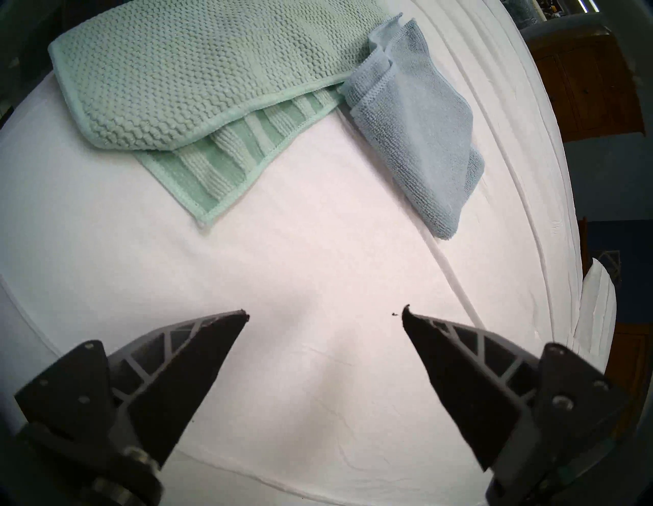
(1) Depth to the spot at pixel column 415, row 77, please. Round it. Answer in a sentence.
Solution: The spot at pixel column 415, row 77 lies at roughly 20 cm from the camera.
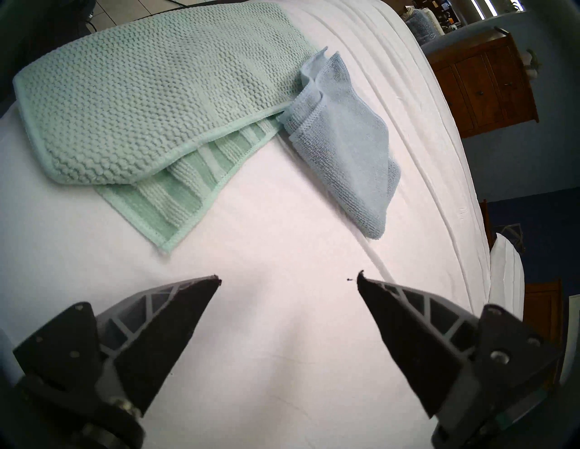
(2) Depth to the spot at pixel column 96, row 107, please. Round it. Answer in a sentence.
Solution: The spot at pixel column 96, row 107 lies at roughly 10 cm from the camera.
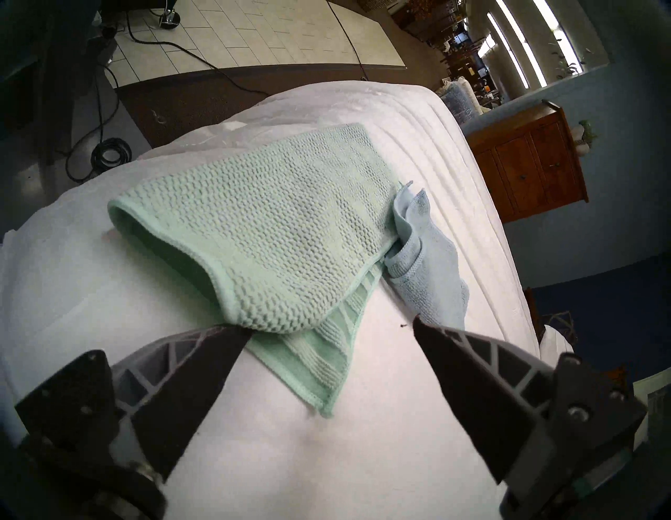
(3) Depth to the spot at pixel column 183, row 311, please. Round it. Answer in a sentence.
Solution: The spot at pixel column 183, row 311 lies at roughly 11 cm from the camera.
